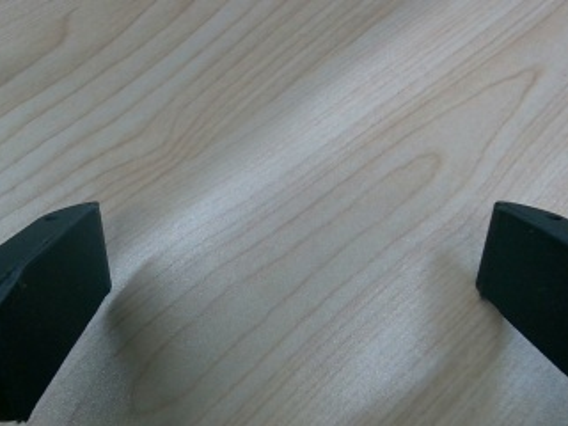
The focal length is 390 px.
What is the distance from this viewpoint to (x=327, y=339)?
0.311 feet

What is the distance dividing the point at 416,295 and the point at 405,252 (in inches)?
0.44

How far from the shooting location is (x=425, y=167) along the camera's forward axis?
11.4cm

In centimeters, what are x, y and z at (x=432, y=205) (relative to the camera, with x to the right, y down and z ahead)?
(4.1, -0.2, 11.0)

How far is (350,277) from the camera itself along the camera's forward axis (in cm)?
10.1

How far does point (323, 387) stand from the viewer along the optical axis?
9.0 centimetres

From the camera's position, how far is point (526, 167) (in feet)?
0.376

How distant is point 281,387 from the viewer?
90 mm

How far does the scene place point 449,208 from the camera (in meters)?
0.109

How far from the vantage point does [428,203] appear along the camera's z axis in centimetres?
11.0

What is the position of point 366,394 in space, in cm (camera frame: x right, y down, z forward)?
(1.9, 4.2, 9.0)

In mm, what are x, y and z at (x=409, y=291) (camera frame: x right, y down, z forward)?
(32, 20, 100)

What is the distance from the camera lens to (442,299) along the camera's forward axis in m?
0.100
